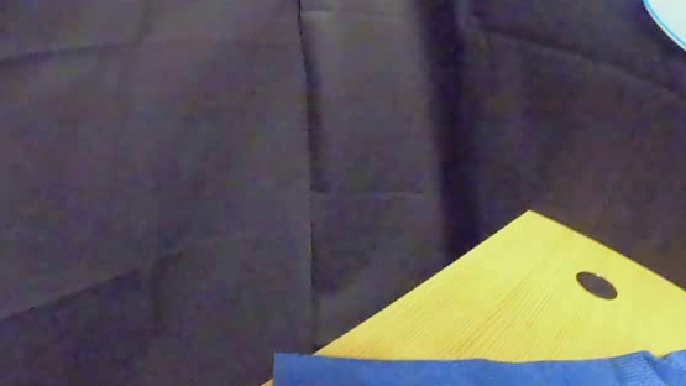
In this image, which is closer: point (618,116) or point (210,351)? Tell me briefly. Going with point (618,116).
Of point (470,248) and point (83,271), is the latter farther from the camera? No.
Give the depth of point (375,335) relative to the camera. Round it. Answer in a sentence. Its depth is about 29cm.
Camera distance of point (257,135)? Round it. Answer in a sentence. It's roughly 61cm from the lens.
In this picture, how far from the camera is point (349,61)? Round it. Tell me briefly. Depth: 61cm.
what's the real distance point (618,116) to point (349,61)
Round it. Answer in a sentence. I'd say 41cm.
